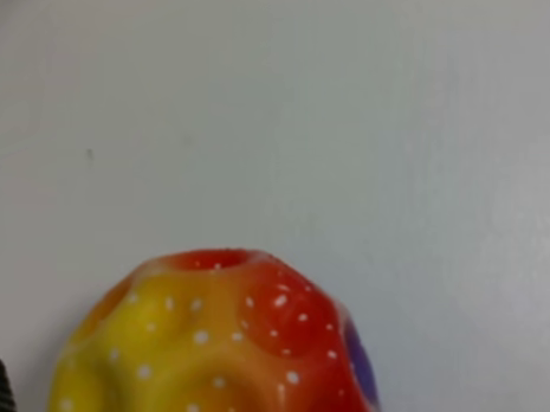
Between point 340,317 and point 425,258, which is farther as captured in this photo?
point 425,258

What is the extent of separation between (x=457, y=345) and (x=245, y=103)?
0.277 feet

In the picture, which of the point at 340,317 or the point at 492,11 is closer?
the point at 340,317

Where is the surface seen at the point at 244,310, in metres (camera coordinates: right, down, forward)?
(-0.005, 0.018, 0.123)

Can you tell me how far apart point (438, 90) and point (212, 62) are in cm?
6.3

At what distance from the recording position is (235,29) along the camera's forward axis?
20.3cm

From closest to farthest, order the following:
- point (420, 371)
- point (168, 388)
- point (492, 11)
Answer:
1. point (168, 388)
2. point (420, 371)
3. point (492, 11)

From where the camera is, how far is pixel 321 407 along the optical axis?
12.2cm

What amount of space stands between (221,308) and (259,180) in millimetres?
74

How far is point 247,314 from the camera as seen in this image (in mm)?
123

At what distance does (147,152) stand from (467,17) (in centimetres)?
9.9

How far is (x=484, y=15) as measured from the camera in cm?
20.5

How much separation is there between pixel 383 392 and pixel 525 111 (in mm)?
85

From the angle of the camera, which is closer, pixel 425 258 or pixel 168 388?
pixel 168 388

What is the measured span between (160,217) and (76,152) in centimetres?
2.9

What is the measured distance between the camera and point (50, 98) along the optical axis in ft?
0.647

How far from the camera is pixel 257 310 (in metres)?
0.124

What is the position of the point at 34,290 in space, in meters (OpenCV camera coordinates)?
(-0.061, 0.021, 0.185)

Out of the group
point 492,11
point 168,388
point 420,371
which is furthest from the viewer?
point 492,11

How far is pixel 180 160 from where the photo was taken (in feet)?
0.634

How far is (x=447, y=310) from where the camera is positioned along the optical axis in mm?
184

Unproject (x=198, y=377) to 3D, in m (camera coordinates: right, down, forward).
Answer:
(-0.012, 0.027, 0.117)

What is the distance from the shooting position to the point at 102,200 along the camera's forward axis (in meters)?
0.190
